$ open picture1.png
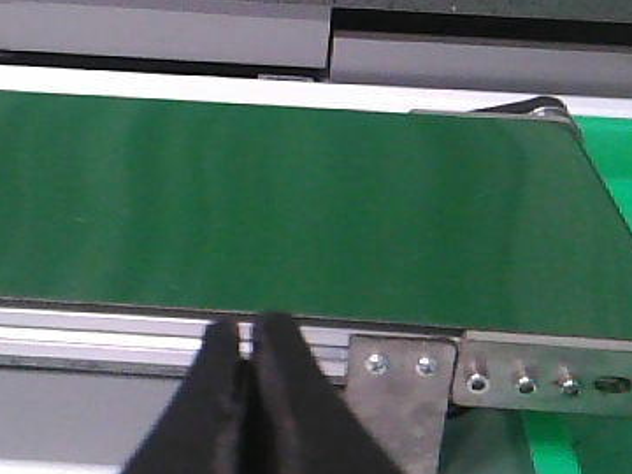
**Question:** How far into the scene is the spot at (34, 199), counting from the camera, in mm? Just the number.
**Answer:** 323

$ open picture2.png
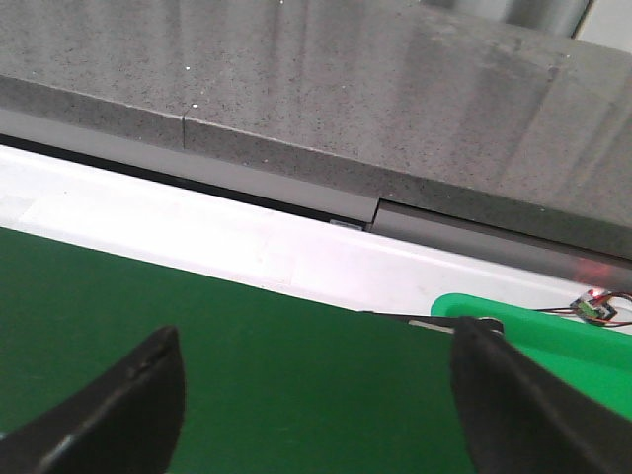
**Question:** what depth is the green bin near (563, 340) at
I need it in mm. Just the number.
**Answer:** 463

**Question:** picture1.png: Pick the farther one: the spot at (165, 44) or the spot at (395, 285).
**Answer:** spot at (165, 44)

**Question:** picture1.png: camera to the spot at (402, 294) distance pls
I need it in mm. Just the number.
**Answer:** 295

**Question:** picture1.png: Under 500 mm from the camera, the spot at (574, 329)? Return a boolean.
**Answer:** true

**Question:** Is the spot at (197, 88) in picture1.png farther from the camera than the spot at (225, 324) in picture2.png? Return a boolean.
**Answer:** true

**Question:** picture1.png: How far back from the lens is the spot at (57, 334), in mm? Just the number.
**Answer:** 282

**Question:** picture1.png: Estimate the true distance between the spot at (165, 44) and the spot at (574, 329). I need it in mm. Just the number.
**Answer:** 381

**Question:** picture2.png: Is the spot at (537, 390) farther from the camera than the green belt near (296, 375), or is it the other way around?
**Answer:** green belt near (296, 375)

